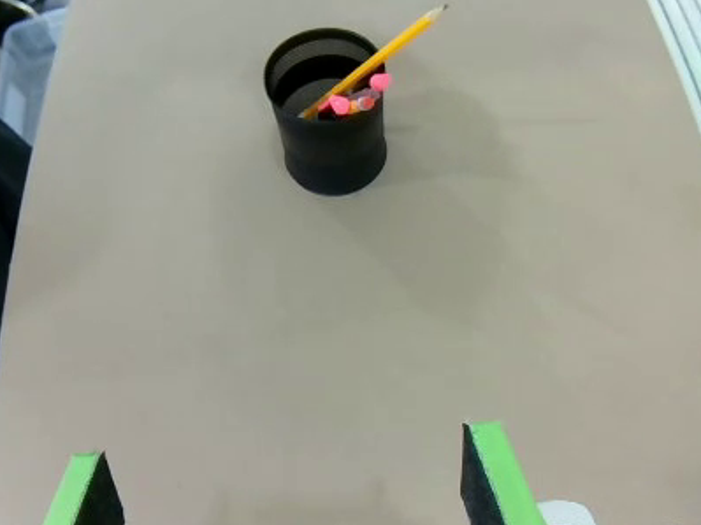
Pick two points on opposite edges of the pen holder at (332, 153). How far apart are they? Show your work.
Real size ≈ 12.3 cm
Edge pixels: (315, 31), (337, 193)
Size in pixels = √((337 − 315)² + (193 − 31)²) = 163 px
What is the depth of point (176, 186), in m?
0.519
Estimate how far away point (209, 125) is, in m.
0.537
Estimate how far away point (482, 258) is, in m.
0.456
